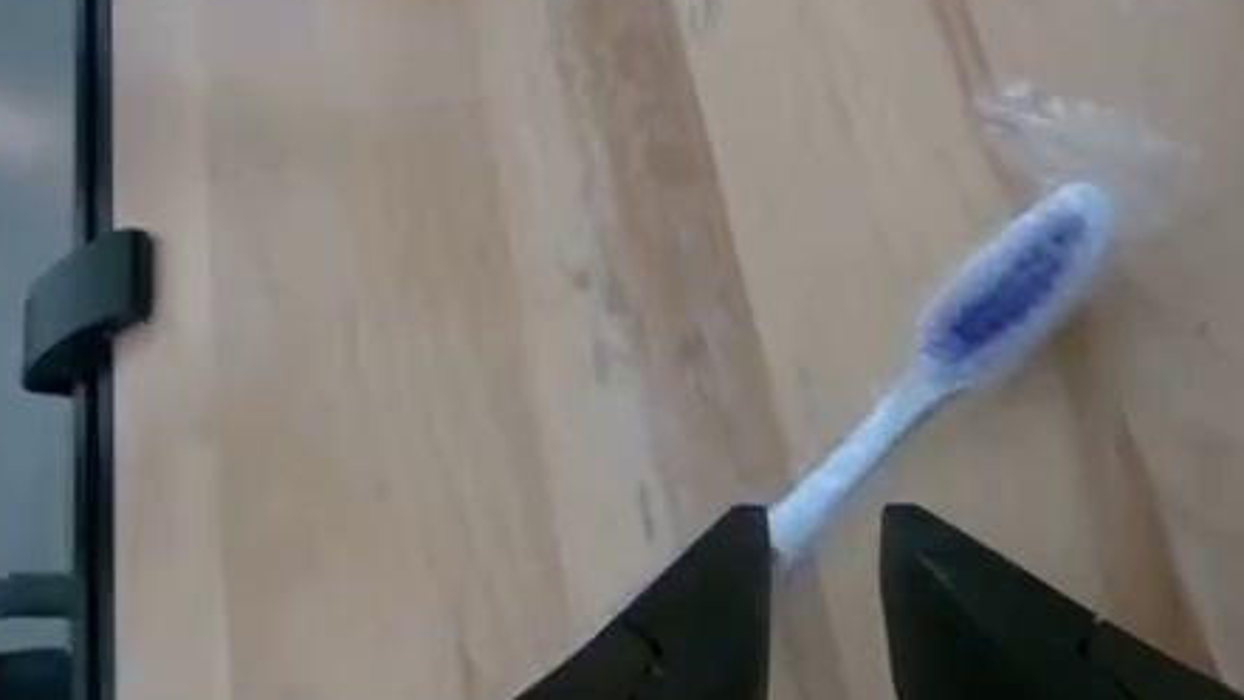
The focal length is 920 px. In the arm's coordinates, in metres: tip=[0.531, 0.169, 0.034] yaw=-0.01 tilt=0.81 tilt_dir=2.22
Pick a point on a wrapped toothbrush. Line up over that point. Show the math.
Wrapped toothbrush: at (940, 376)
Going straight down, the gripper lands at: (904, 550)
Gap right in the picture: about 0.007 m
Gap up in the picture: about 0.025 m
Picture right, in the arm's axes = (cos(yaw), sin(yaw)) = (cos(-0.01), sin(-0.01)) = (1.000, -0.010)
Picture up, in the arm's axes = (-sin(yaw), cos(yaw)) = (0.010, 1.000)
Move = gap right * picture right + gap up * picture up = 0.007 * (1.000, -0.010) + 0.025 * (0.010, 1.000) = (0.007, 0.025) m
New position = tip + move = (0.531, 0.169) + (0.007, 0.025) = (0.538, 0.194) m
Length of the move = sqrt(0.007^2 + 0.025^2) = 0.026 m
Lined up before the move (within 0.02 m)? 0.026 >= 0.02, so no
